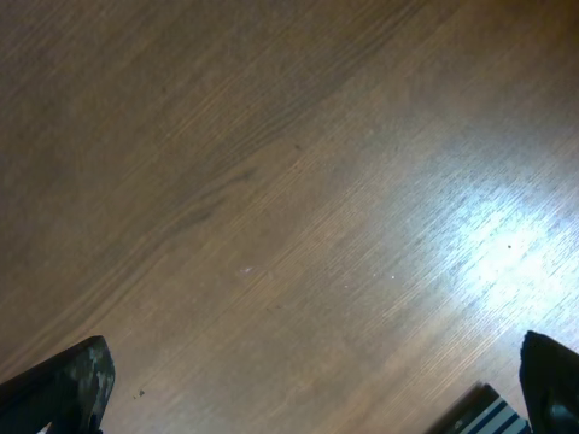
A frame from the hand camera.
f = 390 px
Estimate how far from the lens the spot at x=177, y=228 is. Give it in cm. It's about 34.7 cm away.
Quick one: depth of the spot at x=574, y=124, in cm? The depth is 35.5 cm.
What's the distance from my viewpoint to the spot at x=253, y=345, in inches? Roughly 14.5 in.
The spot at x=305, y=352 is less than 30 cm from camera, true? No.
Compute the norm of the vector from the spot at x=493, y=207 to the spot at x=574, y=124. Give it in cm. 10.8 cm or so.
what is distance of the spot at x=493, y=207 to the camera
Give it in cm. I'd estimate 36.2 cm.
